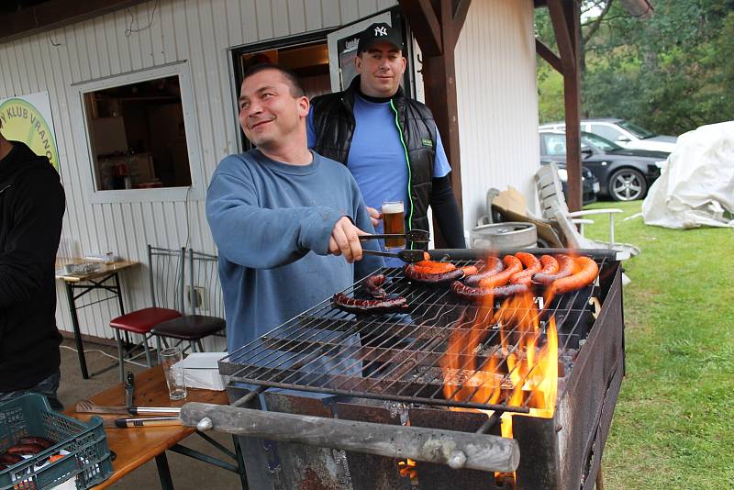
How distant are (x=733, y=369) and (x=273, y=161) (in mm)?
4344

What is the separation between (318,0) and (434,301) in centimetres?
351

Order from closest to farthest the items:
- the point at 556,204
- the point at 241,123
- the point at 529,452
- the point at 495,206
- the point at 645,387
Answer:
the point at 529,452, the point at 241,123, the point at 645,387, the point at 495,206, the point at 556,204

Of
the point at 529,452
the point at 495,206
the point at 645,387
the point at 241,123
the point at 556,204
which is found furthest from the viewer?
the point at 556,204

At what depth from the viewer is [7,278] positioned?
2.53 m

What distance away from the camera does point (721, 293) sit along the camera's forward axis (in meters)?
6.75

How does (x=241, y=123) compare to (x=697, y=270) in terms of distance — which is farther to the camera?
(x=697, y=270)

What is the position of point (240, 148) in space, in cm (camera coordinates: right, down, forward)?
(-121, -92, 570)

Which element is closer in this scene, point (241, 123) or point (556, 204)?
point (241, 123)

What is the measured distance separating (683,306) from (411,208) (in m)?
4.25

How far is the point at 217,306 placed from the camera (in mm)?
6191

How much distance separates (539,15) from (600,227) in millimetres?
15676

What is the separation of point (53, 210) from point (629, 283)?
22.1ft

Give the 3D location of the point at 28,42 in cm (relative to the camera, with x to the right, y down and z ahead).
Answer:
(-397, -237, 700)

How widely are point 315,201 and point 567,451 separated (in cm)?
128

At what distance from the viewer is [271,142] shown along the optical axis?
2.27m

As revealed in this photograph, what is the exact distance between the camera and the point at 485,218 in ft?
20.8

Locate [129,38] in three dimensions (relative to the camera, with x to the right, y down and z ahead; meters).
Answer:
(-2.45, -2.13, 6.16)

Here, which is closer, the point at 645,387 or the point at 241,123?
the point at 241,123

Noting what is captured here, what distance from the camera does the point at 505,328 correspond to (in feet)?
6.61

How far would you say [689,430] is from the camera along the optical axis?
4020mm

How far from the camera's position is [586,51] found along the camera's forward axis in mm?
25797

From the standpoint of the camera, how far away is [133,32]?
6121 mm
